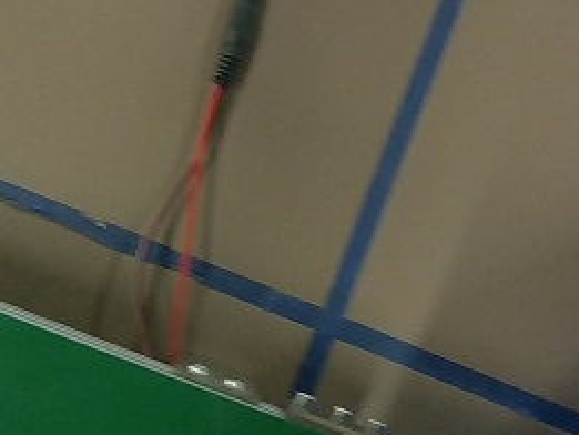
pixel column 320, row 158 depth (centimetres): 45.0
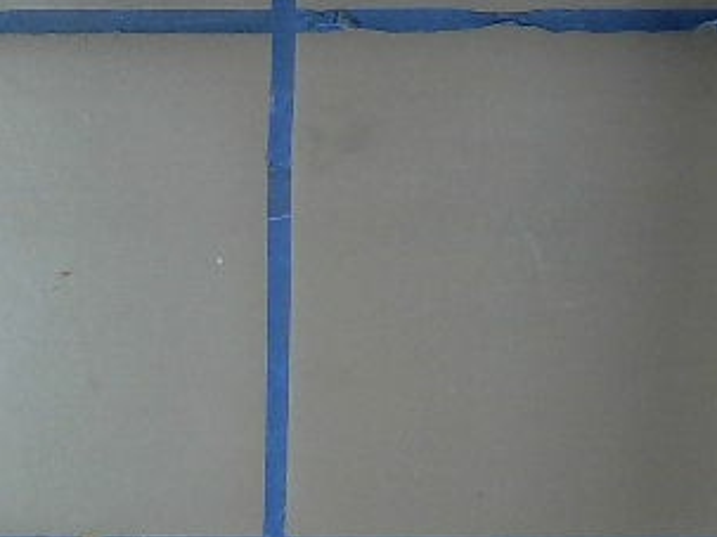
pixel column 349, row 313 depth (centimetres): 49.3
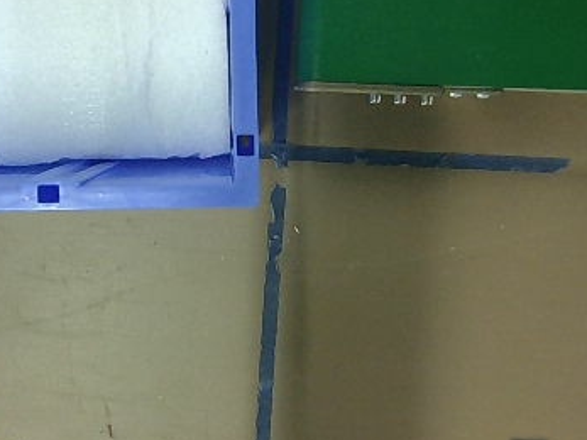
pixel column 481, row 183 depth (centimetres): 52.5
